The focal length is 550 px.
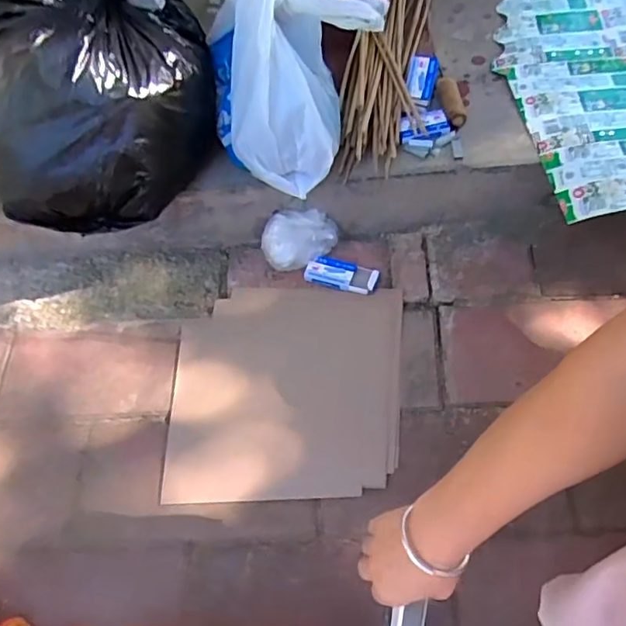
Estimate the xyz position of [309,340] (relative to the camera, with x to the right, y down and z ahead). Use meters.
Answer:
(0.000, 0.037, 0.733)

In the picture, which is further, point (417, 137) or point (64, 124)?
point (417, 137)

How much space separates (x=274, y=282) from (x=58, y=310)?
0.311 meters

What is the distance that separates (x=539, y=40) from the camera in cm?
78.0

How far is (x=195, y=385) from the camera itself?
732mm

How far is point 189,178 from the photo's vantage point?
2.371ft

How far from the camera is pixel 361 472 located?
660 millimetres

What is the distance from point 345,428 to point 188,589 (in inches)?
10.03

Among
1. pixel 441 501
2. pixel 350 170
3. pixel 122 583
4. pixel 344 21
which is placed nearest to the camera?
pixel 441 501

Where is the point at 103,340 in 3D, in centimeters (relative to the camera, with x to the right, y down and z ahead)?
(-28.6, 3.9, 80.4)

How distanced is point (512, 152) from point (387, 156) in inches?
6.60

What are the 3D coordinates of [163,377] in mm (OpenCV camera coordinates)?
(-193, 86, 753)

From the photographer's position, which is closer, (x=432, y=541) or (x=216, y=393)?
(x=432, y=541)

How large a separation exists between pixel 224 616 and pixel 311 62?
2.200 feet

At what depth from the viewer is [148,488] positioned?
696 mm

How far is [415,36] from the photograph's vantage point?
2.725ft

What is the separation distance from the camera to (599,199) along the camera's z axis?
64.1 centimetres

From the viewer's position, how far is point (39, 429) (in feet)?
2.490

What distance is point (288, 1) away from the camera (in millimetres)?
618

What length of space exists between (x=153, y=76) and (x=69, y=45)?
84 mm

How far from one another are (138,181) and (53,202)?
9.9 centimetres

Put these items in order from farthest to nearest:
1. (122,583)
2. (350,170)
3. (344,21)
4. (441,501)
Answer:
(350,170) → (122,583) → (344,21) → (441,501)

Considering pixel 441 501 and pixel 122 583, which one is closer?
pixel 441 501
